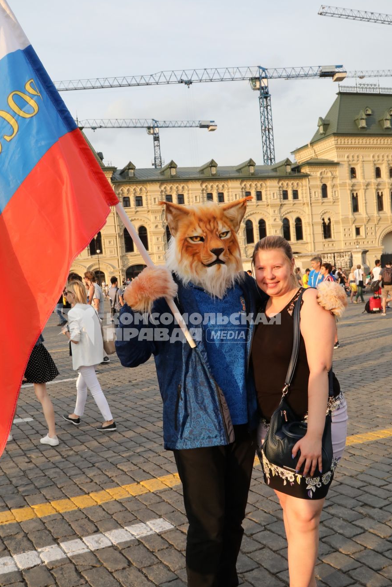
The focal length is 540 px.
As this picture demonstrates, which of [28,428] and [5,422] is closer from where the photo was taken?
[5,422]

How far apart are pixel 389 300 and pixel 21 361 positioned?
1932 centimetres

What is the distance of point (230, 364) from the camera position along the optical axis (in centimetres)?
270

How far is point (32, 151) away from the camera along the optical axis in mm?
2630

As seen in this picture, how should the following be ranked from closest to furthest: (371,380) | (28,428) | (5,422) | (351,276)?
(5,422) → (28,428) → (371,380) → (351,276)

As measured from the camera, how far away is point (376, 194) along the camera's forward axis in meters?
56.6

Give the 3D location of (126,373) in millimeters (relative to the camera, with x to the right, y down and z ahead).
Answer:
(-1447, 1674, 11034)

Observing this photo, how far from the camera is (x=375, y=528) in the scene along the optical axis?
12.2ft

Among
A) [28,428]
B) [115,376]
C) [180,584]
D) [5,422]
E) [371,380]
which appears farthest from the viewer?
[115,376]

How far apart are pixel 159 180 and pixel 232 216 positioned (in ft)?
159

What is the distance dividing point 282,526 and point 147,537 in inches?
38.5

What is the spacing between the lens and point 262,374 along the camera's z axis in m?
2.66

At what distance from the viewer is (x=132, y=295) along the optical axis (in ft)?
8.04

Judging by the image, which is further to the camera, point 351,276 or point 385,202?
point 385,202

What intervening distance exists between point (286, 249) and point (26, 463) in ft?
13.7

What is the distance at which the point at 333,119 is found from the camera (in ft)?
188

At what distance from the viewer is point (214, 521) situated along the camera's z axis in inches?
101

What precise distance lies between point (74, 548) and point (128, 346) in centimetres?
198

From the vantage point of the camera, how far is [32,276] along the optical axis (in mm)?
2573

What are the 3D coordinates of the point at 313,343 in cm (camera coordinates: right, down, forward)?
(54, 23, 248)

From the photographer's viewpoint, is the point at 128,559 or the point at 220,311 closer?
the point at 220,311

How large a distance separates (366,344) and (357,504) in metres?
8.94

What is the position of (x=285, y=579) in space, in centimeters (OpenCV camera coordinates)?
(54, 174, 317)
